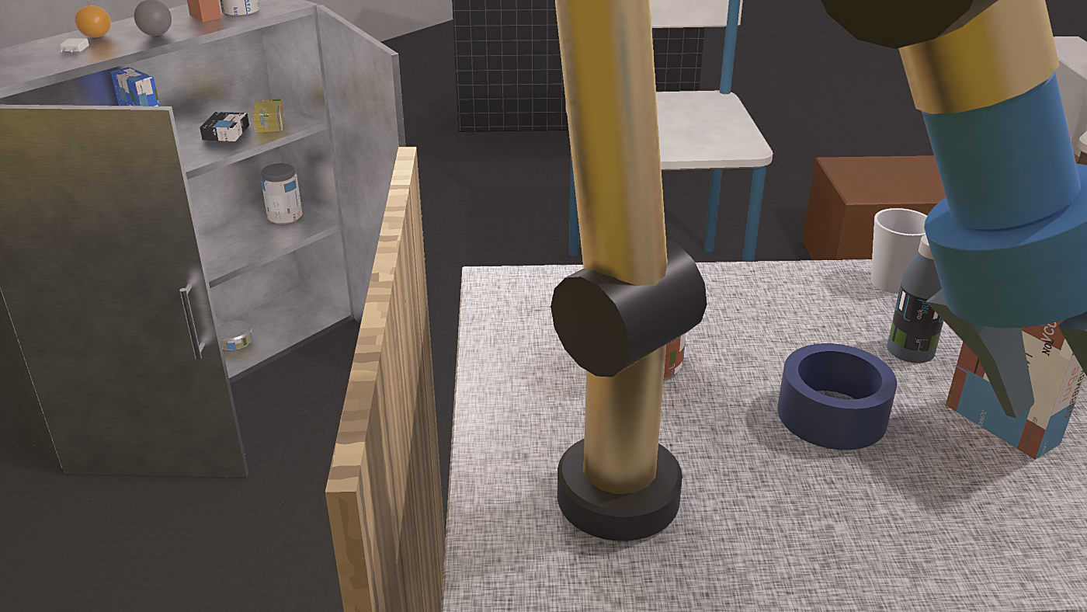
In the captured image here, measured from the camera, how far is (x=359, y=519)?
0.662 metres

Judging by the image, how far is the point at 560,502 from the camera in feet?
2.736

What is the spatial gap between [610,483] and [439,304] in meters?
1.779

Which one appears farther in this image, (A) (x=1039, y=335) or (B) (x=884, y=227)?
(B) (x=884, y=227)

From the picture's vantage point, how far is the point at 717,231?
288.0 centimetres

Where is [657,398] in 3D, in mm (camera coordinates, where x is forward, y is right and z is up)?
(773, 88, -71)

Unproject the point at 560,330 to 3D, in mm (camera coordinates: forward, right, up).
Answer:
(750, 13, -18)

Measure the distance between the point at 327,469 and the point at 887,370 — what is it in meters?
1.356

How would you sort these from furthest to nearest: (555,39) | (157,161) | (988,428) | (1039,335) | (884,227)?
(555,39) → (157,161) → (884,227) → (988,428) → (1039,335)

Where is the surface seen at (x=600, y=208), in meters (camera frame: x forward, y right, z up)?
(0.688, 0.039, 0.067)

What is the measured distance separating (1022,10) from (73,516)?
6.336ft

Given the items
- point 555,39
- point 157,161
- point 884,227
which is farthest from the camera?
point 555,39

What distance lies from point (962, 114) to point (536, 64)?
304.1 centimetres

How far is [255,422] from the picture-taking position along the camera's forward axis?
7.043ft

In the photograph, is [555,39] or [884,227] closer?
[884,227]

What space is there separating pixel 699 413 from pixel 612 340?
0.905 ft

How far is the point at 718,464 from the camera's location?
0.893m

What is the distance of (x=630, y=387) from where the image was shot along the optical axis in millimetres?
753

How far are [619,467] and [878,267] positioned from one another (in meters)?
0.497

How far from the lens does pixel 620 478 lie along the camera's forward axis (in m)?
0.801

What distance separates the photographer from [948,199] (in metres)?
0.474

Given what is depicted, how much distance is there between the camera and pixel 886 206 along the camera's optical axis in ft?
8.071

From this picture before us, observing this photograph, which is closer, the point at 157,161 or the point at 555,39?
the point at 157,161
